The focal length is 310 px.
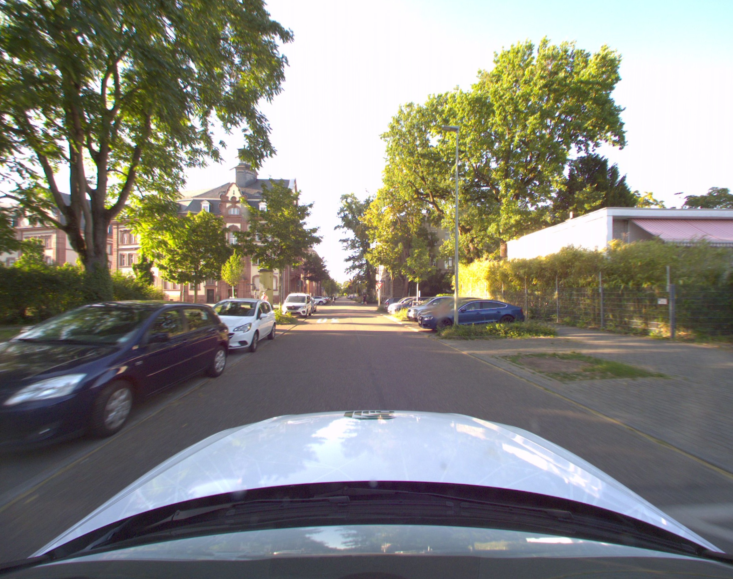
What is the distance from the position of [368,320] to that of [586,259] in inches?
471

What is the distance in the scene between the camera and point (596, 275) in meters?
12.9

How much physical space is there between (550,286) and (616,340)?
19.1 feet

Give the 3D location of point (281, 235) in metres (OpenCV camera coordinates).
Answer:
(-4.78, -3.01, 17.27)

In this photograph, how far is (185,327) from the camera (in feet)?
19.6

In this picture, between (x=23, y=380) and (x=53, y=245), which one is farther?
(x=53, y=245)

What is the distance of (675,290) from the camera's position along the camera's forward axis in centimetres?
995

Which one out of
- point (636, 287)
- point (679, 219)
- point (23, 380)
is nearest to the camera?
point (23, 380)

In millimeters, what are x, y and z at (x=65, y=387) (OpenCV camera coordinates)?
(-2940, 943, 2985)

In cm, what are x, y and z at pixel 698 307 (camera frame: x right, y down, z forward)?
(1076, 59, 1006)

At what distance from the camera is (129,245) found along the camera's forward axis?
56616 mm

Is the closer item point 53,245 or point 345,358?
point 345,358

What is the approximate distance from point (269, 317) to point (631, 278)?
517 inches

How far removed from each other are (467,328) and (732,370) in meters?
6.29

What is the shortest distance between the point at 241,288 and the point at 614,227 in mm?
50037

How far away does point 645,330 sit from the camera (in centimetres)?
1066

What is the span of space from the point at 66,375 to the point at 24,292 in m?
15.4

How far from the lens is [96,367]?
333 centimetres

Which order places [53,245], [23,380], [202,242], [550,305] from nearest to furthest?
[23,380], [550,305], [202,242], [53,245]

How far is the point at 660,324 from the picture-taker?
34.1 feet

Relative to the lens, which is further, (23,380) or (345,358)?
(345,358)

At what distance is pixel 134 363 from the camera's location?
3727 millimetres

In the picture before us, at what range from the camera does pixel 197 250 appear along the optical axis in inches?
1252
